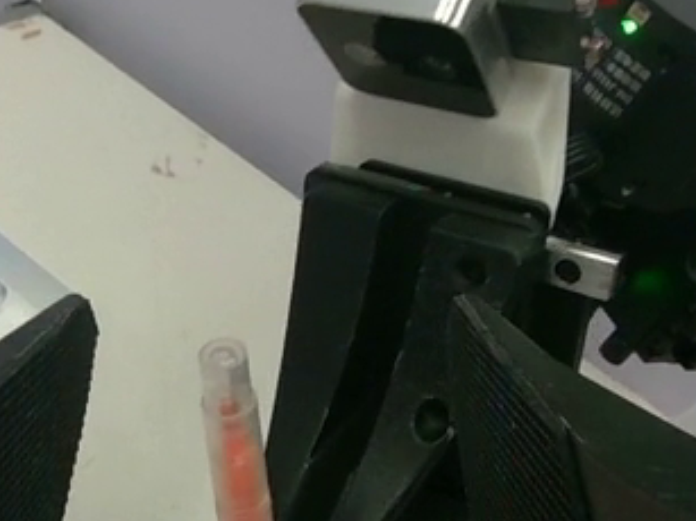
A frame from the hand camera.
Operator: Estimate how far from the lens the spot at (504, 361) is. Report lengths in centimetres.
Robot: 11.9
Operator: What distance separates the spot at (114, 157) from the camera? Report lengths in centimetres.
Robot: 84.0
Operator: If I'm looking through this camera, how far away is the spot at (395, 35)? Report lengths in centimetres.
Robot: 18.1
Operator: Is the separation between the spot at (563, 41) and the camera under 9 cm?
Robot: no
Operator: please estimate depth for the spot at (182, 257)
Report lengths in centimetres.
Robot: 78.2
